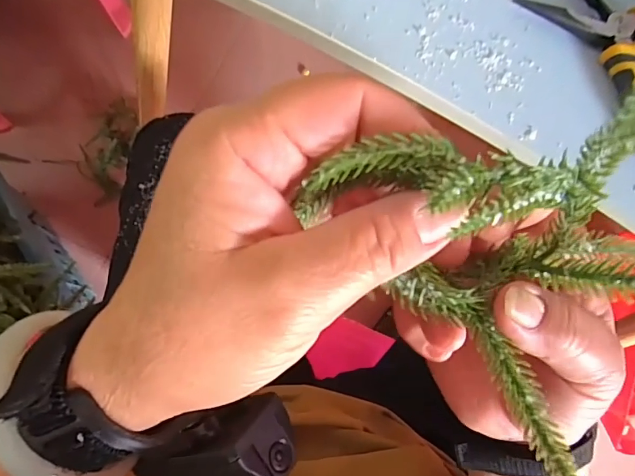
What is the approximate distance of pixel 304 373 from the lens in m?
0.452

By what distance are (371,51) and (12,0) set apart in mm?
1061

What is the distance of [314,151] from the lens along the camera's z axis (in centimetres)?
12.1

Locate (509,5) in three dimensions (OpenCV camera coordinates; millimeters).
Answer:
(109, -129, 257)

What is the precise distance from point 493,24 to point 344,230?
0.664ft

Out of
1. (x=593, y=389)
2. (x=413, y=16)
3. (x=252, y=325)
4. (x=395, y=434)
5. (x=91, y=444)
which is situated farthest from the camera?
(x=395, y=434)

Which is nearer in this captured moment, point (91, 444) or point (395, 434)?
point (91, 444)

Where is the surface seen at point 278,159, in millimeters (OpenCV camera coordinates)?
(-10, -20, 118)

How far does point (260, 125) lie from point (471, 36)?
0.188 meters

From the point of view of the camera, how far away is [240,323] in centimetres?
10.9

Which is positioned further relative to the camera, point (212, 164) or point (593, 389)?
point (593, 389)

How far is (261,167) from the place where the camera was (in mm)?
117

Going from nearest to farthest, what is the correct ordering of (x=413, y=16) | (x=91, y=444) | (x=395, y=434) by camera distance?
(x=91, y=444) → (x=413, y=16) → (x=395, y=434)

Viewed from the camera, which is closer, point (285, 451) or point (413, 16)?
point (285, 451)

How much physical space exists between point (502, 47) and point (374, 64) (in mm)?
74

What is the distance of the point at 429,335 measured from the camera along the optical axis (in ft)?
0.572

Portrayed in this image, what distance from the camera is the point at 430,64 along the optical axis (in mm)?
247

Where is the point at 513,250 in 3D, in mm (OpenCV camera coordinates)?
(73, 5, 162)

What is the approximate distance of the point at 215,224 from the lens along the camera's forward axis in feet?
0.369

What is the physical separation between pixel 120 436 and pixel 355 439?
0.207 m

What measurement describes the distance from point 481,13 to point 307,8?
0.097m

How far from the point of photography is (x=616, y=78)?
0.249 m

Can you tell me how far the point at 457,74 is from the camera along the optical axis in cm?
24.8
